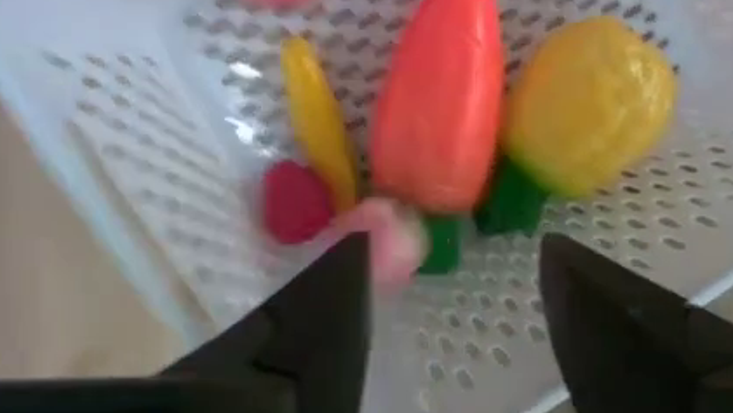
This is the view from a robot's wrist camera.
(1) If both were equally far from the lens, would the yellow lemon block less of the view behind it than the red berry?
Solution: No.
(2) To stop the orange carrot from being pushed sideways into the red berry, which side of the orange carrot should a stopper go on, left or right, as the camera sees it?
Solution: Left.
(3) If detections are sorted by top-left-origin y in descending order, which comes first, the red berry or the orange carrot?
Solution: The red berry.
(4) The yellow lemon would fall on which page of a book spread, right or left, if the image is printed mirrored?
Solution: Left.
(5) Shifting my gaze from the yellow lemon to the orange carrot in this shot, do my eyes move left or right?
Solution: Left.
